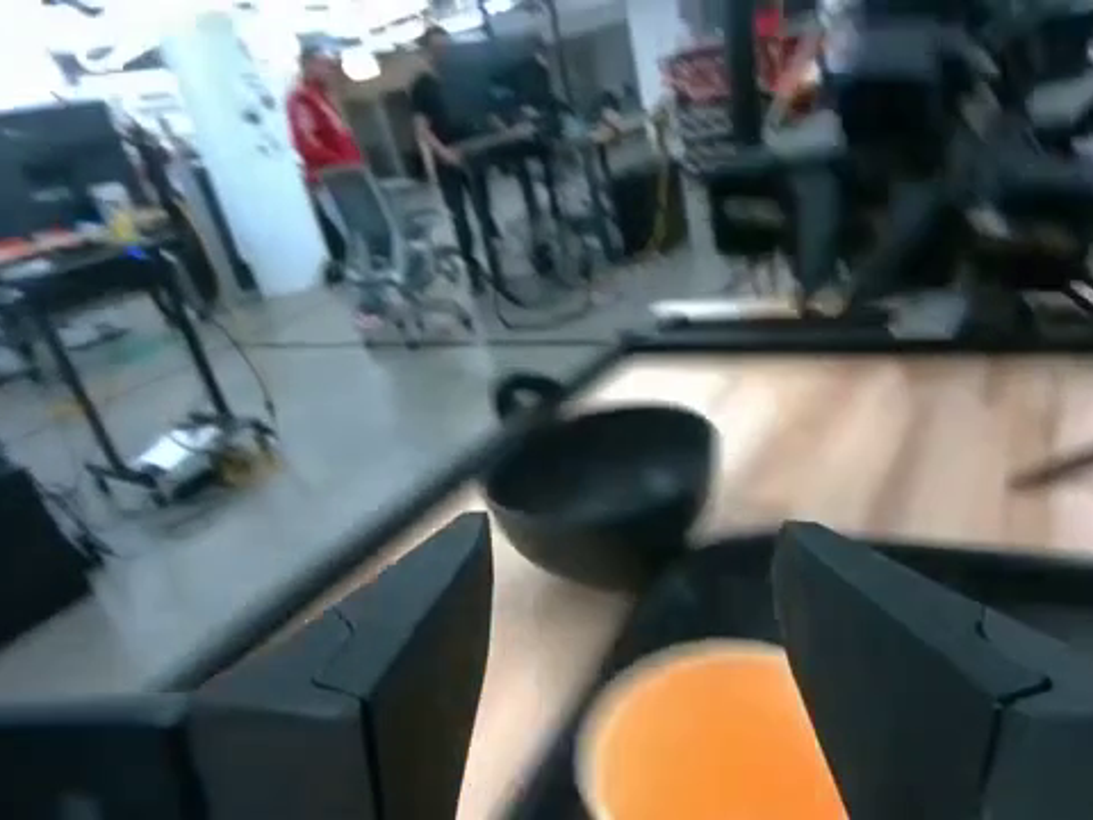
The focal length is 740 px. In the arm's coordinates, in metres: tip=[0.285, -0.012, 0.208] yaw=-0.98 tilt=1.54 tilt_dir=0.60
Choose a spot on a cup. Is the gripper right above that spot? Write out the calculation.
Cup: at (709, 730)
Going straight down, the gripper lands: below the picture
Offset right in the picture ≈ 0.021 m
Offset up in the picture ≈ 0.115 m
Picture right, in the arm's axes = (cos(yaw), sin(yaw)) = (cos(-0.98), sin(-0.98)) = (0.557, -0.830)
Picture up, in the arm's axes = (-sin(yaw), cos(yaw)) = (0.830, 0.557)
Move = offset right × picture right + offset up × picture up = 0.021 × (0.557, -0.830) + 0.115 × (0.830, 0.557) = (0.107, 0.047) m
Goal = tip + move = (0.285, -0.012) + (0.107, 0.047) = (0.392, 0.035) m
Length of the move = √(0.107² + 0.047²) = 0.117 m
Lined up (within 0.02 m)? 0.117 ≥ 0.02, so no
